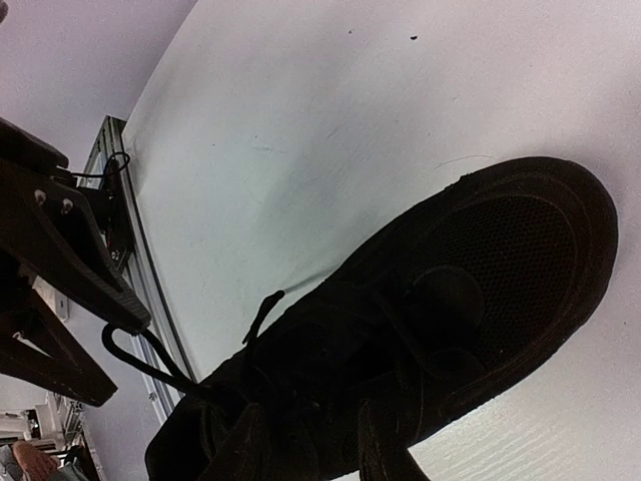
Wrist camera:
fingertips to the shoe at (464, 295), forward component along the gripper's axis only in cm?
2.8 cm.
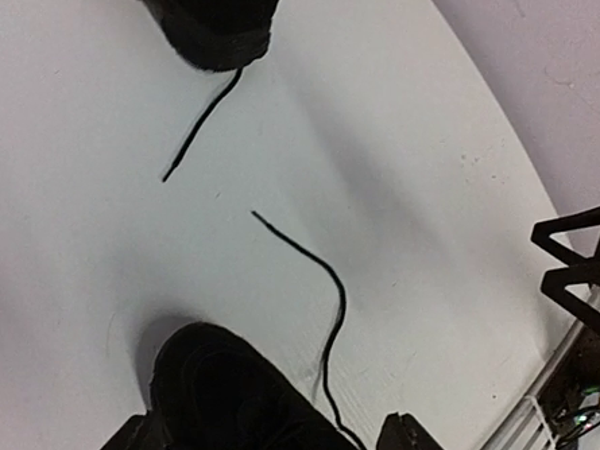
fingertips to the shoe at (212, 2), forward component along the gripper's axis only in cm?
35.4 cm.
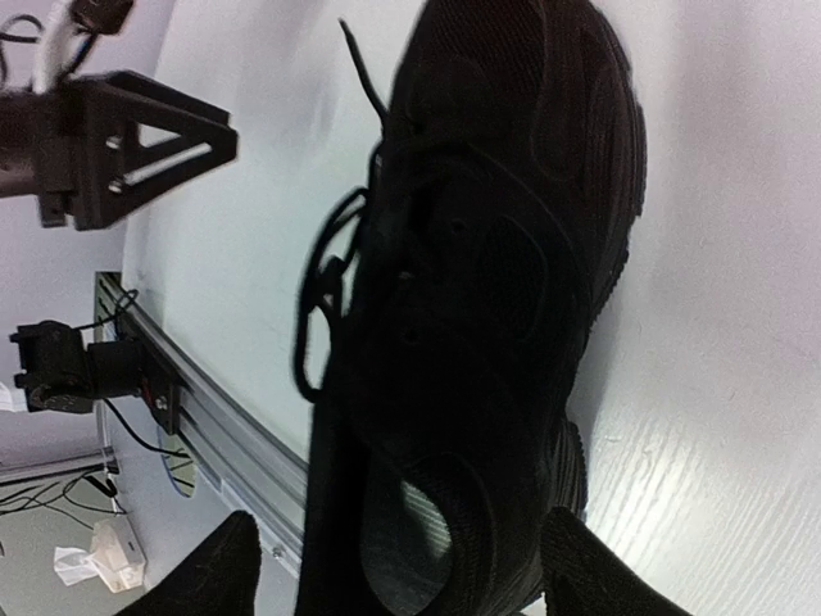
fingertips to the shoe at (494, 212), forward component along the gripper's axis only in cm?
4.7 cm.
